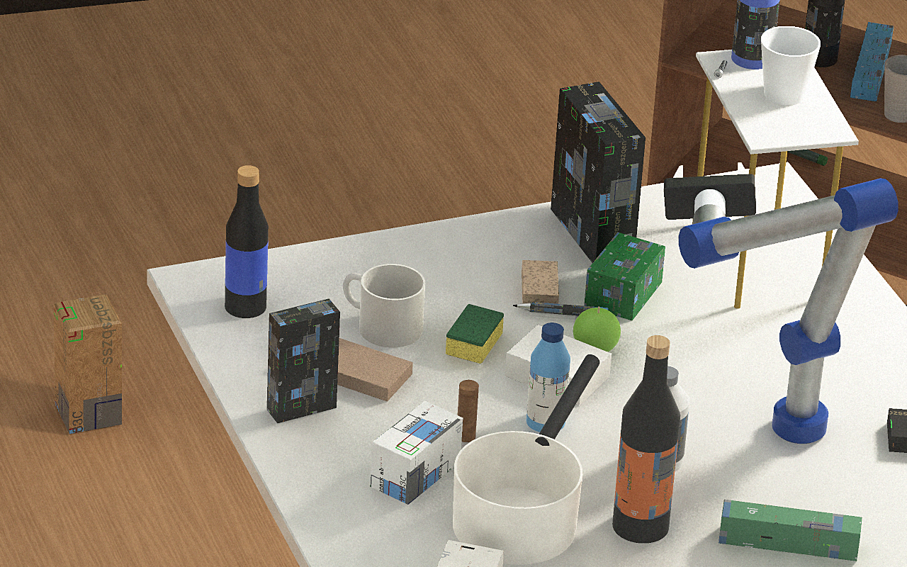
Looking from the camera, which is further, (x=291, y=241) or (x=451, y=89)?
(x=451, y=89)

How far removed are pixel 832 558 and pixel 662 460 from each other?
0.273 m

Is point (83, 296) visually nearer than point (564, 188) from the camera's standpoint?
No

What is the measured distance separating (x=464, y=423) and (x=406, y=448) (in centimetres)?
15.3

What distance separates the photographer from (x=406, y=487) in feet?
16.433

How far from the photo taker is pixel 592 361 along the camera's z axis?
510.7 centimetres

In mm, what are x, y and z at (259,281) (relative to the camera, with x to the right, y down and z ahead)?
(-276, -4, 5339)

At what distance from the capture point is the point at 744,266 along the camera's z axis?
5.408m

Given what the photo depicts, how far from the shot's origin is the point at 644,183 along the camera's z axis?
7382mm

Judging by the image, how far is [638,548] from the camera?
4.968m

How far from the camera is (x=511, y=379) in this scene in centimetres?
527.4

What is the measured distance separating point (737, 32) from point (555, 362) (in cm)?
63.2

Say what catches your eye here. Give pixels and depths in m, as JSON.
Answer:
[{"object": "bottle", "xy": [246, 250], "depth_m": 5.301}]

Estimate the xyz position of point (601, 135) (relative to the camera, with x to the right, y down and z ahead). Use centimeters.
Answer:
(21.5, -21.5, 541.9)

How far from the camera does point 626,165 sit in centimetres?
543.6

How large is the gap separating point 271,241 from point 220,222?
11.8 centimetres

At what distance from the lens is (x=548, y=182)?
24.169 ft

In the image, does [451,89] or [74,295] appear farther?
[451,89]
